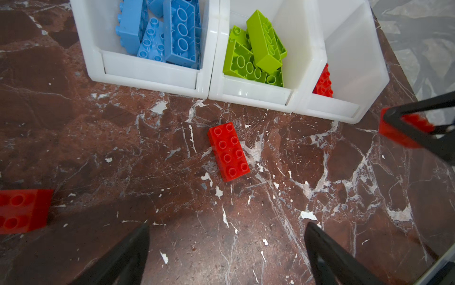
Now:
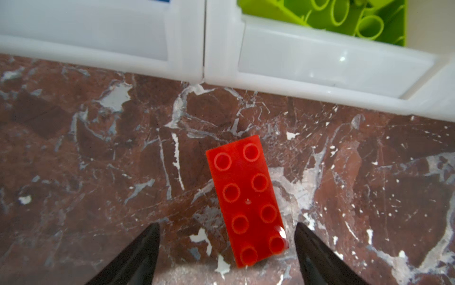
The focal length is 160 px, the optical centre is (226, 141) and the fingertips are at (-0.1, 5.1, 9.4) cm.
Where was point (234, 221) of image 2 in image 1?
[224, 157]
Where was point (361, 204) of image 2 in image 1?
[283, 158]
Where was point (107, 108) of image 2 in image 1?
[155, 112]
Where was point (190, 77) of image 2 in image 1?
[203, 95]
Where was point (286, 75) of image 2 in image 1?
[241, 96]
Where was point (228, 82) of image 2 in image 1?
[218, 98]
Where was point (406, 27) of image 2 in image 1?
[282, 79]
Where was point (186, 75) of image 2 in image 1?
[202, 95]
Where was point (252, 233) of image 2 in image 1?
[233, 162]
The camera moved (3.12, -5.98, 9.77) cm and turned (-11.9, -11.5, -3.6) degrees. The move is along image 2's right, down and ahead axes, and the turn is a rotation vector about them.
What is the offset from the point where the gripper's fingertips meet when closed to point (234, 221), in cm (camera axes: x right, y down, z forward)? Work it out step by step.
Match in image 1: (224, 157)
Lens distortion: small
With the camera's turn undone = (224, 157) rotated by (11.9, 11.5, 3.6) degrees = (257, 124)
Shift in y = 124 − 221 = -97 px
Pixels from centre = 124 − 141 = -17 px
Depth = (focal length × move down − pixels from centre × move ahead) / shift = (160 × (-5.98) − (-17) × 9.77) / (-97) = (-956.8 − (-166.09)) / (-97) = -790.71 / (-97) = 8.2 cm
Right of the camera ≈ 0.4 cm
Down from the camera ≈ 3.8 cm
Offset = (right, down, depth) − fingertips = (0.4, 3.8, 8.2) − (-0.1, 5.1, 9.4) = (0.5, -1.3, -1.2) cm
Between the fingers? maybe
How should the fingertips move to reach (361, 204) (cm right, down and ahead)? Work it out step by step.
Match in image 1: (283, 158)
Lens distortion: small
With the camera's turn undone = (283, 158) rotated by (11.9, 11.5, 3.6) degrees = (322, 130)
Shift in y = 130 − 204 = -74 px
Pixels from centre = 130 − 141 = -11 px
Depth = (focal length × move down − pixels from centre × move ahead) / shift = (160 × (-5.98) − (-11) × 9.77) / (-74) = (-956.8 − (-107.47)) / (-74) = -849.33 / (-74) = 11.5 cm
Right of the camera ≈ 9.7 cm
Down from the camera ≈ 4.2 cm
Offset = (right, down, depth) − fingertips = (9.7, 4.2, 11.5) − (-0.1, 5.1, 9.4) = (9.8, -0.9, 2.1) cm
Between the fingers? no
